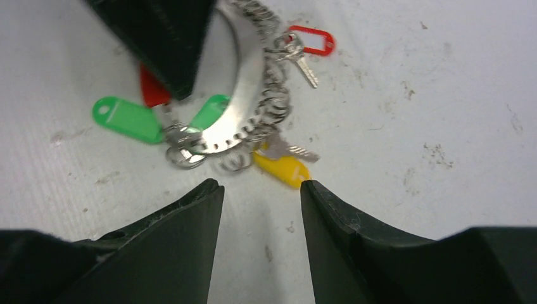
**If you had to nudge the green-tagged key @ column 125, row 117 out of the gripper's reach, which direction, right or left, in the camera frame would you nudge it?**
left

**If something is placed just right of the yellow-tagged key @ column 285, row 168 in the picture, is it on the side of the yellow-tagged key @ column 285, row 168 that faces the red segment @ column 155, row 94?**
no

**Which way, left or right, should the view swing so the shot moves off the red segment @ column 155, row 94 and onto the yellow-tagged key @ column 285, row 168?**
right

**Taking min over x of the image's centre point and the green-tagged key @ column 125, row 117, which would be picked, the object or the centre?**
the object

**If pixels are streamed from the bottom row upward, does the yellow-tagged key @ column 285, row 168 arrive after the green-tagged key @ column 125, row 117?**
no

